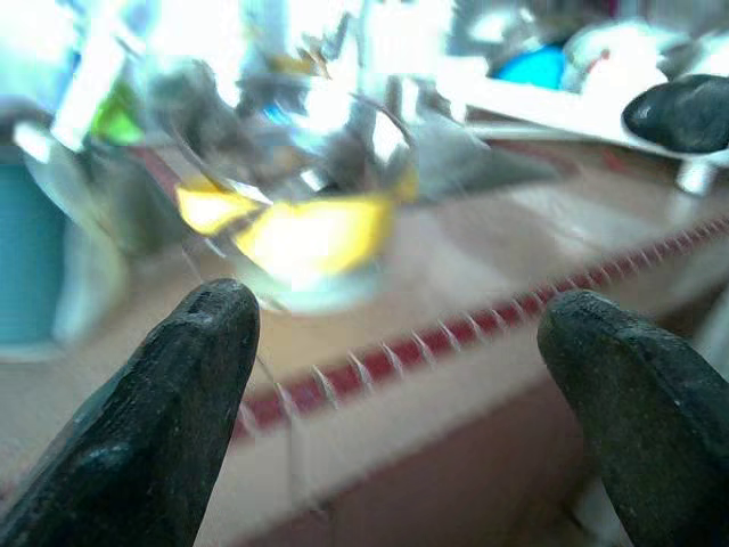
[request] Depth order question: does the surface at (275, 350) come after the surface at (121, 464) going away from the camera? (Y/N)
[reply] Y
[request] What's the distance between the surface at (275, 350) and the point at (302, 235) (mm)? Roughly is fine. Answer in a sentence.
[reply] The distance of the surface at (275, 350) from the point at (302, 235) is about 63 millimetres.
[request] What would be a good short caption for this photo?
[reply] Blurry gripper view of a cluttered countertop
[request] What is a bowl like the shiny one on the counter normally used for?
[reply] It is normally used for holding, mixing or serving food.
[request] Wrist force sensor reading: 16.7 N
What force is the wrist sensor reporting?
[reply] The wrist sensor is reporting 16.7 N.
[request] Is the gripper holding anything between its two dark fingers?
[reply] No, nothing is held.
